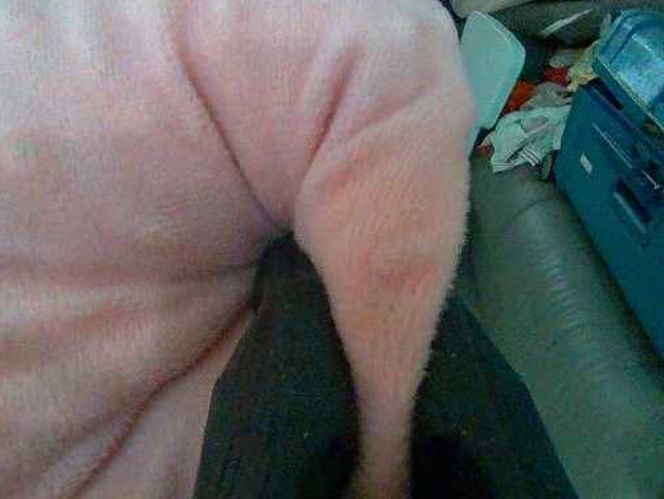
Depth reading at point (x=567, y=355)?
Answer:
~70.2 cm
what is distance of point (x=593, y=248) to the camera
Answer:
~79.1 cm
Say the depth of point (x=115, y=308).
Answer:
~8.3 cm
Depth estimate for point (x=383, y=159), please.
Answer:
~7.0 cm
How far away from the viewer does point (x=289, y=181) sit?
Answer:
~8.2 cm
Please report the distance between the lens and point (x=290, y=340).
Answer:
~6.3 cm
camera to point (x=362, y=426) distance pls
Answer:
~6.3 cm
